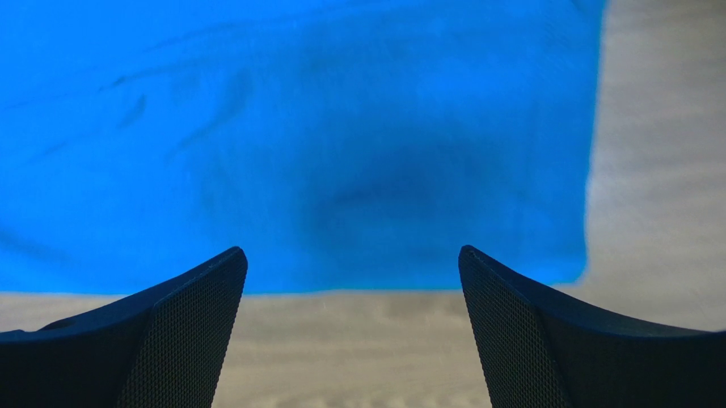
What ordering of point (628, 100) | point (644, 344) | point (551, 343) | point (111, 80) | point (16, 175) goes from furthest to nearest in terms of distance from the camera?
point (16, 175) > point (111, 80) > point (628, 100) > point (551, 343) > point (644, 344)

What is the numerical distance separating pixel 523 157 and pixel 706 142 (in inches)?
2.87

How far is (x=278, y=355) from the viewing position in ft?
0.747

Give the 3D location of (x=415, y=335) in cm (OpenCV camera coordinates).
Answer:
(2.9, 7.3, 20.9)

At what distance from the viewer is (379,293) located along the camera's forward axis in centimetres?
20.1

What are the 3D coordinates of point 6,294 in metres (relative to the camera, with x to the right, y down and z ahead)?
(-0.234, 0.058, 0.240)

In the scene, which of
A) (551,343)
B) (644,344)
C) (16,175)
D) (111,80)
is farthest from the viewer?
(16,175)

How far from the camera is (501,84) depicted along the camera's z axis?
152 mm

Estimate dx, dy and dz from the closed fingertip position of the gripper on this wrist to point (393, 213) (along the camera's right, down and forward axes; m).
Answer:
(0.019, -0.016, 0.032)

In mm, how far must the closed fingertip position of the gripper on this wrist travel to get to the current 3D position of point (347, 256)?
45

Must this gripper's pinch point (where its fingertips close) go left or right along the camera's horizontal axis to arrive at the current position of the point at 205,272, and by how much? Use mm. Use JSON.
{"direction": "left", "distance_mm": 44}

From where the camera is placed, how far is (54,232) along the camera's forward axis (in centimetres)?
21.1

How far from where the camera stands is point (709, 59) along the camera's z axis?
0.141 metres

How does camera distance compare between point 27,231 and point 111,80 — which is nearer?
point 111,80

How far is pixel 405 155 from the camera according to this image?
169 millimetres

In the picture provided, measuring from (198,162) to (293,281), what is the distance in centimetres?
7.9

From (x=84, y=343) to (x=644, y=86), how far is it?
0.641ft

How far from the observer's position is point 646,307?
7.24 inches

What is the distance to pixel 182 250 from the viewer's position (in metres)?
0.205

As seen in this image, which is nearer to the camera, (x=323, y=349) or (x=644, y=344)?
(x=644, y=344)

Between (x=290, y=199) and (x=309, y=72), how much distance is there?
6.2 centimetres

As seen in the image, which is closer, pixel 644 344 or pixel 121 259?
pixel 644 344

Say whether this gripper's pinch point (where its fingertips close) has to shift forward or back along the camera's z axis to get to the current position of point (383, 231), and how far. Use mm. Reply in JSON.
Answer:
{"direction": "forward", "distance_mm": 36}

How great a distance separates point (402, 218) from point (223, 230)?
0.313 feet

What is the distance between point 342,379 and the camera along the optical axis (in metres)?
0.229

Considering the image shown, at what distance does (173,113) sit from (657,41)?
0.679ft

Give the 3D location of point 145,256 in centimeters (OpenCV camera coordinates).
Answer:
(-12.5, 2.9, 21.0)
